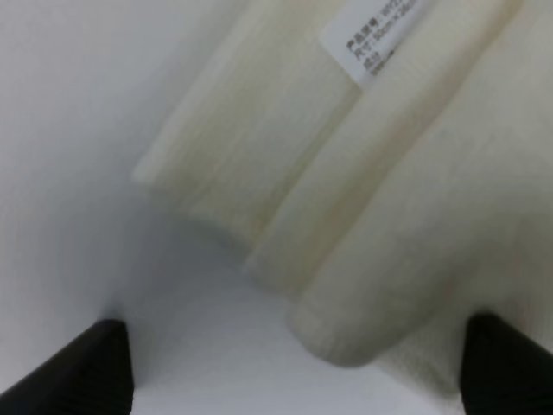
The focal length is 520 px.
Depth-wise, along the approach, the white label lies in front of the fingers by 1.4 centimetres.
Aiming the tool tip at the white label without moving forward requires 1.5 centimetres right and 6.8 centimetres up.
